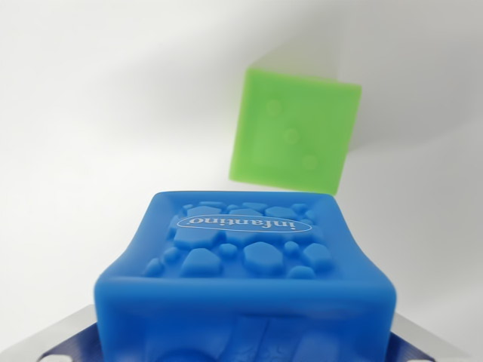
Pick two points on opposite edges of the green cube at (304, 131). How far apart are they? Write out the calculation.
Physical size ~ 5.5 cm
Edges: (237, 120), (350, 139)
Apparent size = sqrt((350 - 237)**2 + (139 - 120)**2) = 115 px
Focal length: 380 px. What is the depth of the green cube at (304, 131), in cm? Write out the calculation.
Depth = focal length * physical size / apparent size = 380 * 5.5 / 115 = 18.2 cm
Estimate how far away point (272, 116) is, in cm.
17.8
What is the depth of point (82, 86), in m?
0.23
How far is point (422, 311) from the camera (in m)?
0.27
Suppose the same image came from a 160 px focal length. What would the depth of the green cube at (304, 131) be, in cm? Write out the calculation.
Depth = focal length * physical size / apparent size = 160 * 5.5 / 115 = 7.7 cm
